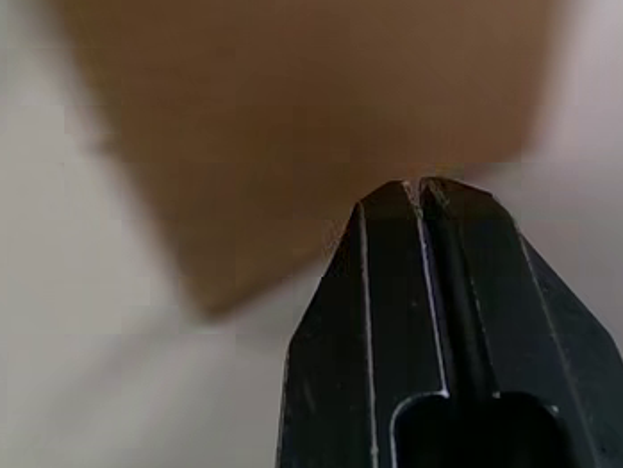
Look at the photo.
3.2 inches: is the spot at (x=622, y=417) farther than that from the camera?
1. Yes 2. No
2
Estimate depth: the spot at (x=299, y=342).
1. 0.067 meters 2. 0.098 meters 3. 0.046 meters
1
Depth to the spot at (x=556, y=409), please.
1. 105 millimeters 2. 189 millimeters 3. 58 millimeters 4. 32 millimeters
3
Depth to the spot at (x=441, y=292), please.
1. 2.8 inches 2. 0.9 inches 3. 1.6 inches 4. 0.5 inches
1
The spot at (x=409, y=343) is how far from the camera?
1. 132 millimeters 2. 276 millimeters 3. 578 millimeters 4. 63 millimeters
4
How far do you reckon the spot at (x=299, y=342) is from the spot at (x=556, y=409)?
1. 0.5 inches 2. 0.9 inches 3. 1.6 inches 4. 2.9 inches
2
